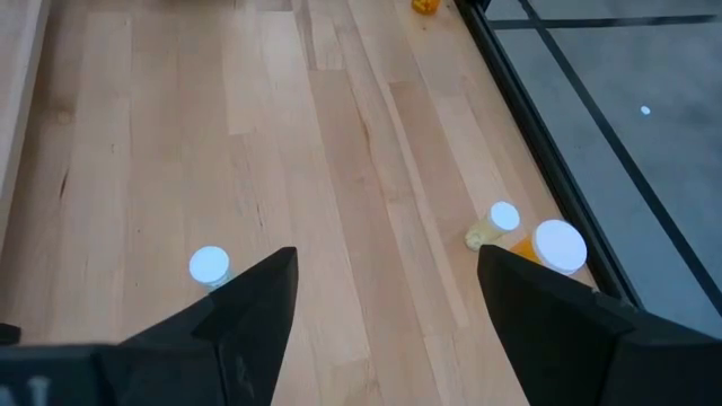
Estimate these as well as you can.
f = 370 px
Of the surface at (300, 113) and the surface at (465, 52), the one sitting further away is the surface at (465, 52).
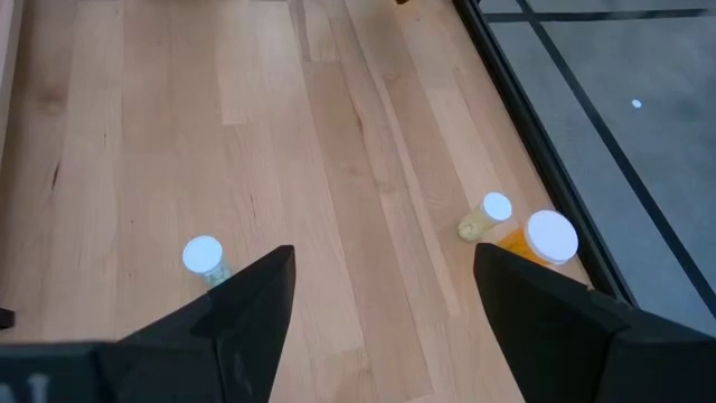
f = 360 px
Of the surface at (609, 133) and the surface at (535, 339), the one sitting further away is the surface at (609, 133).
